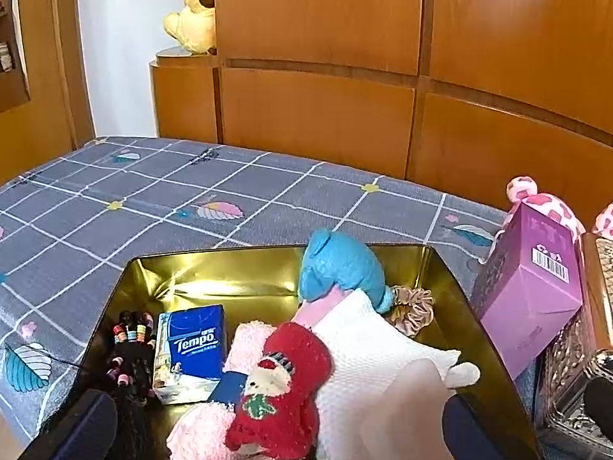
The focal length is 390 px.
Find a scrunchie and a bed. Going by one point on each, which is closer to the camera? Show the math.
Scrunchie: pixel (410, 311), depth: about 31.6 cm
Bed: pixel (91, 215), depth: about 51.9 cm
Compare the depths: 31.6 < 51.9
Answer: scrunchie
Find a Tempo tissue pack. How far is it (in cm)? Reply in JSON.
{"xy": [193, 343], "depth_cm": 27.7}
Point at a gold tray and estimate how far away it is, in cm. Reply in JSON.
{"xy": [219, 273], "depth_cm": 35.4}
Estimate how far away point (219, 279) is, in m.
0.357
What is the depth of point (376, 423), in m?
0.177
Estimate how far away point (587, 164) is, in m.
0.422
